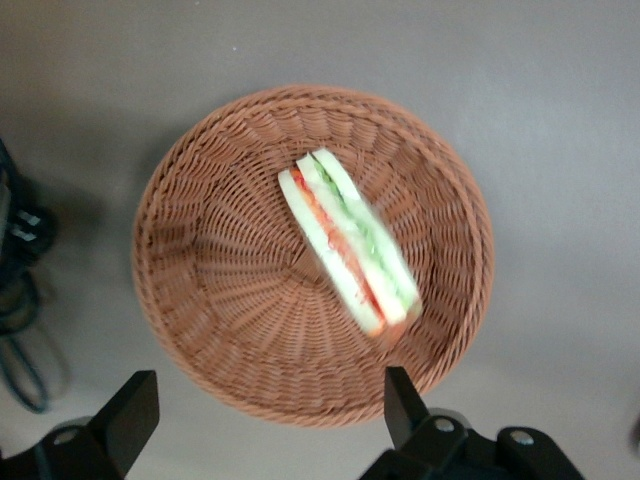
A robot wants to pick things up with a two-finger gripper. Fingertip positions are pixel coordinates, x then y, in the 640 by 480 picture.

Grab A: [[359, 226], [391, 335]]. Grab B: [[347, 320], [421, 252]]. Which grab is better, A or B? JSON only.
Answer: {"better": "B", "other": "slips"}

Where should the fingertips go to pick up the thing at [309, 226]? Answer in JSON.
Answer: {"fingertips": [[326, 299], [417, 249]]}

